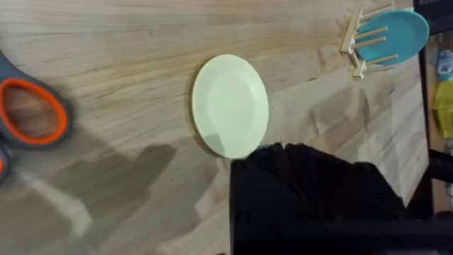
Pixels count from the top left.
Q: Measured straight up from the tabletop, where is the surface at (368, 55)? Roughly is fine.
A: 1 in
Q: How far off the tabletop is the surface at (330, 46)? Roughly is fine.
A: 0 in
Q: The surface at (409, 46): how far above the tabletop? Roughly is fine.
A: 4 in
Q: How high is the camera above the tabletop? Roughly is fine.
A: 8 in
